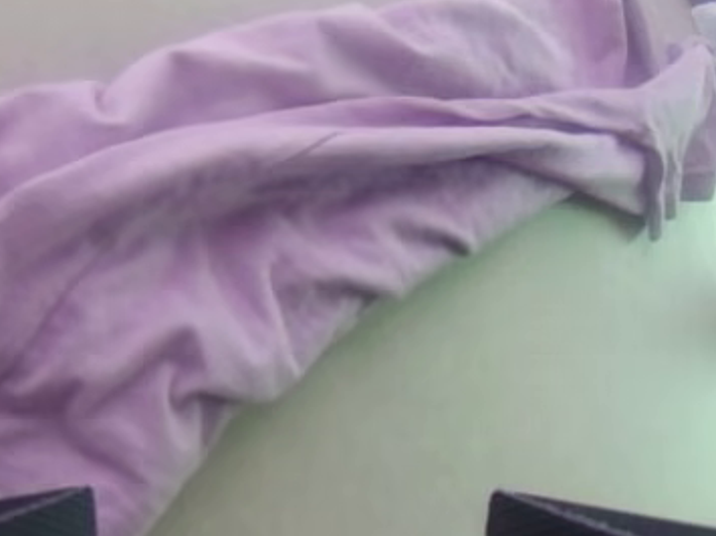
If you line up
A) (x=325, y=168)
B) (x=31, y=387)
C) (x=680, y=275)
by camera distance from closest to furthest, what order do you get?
1. (x=31, y=387)
2. (x=325, y=168)
3. (x=680, y=275)

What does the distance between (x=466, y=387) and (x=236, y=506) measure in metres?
0.121

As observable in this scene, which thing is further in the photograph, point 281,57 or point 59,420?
point 281,57

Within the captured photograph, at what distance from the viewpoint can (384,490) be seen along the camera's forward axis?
25.9cm

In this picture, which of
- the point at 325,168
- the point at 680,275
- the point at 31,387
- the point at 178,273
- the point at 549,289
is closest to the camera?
the point at 31,387

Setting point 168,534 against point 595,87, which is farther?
point 595,87

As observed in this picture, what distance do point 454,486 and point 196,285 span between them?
15.5 cm

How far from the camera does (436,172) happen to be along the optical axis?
0.890 feet

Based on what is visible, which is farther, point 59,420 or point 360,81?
point 360,81

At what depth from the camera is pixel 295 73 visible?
234 millimetres

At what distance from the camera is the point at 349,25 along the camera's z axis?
259 mm

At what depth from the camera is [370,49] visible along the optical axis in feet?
0.866

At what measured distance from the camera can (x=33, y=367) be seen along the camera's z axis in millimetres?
158

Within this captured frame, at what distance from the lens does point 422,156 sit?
25.8cm

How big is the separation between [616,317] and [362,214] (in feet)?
0.716

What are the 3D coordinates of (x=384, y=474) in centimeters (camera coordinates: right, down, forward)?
(1.1, 7.9, 26.0)

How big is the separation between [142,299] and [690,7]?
0.635 metres

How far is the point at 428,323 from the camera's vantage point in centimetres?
28.6

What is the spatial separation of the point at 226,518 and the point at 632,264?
308 millimetres

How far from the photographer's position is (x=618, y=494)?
14.79 inches

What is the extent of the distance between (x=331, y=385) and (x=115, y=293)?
0.099 m

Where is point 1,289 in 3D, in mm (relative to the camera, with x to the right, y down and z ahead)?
(-87, 4, 154)

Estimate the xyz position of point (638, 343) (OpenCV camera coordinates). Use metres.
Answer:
(0.176, 0.044, 0.409)
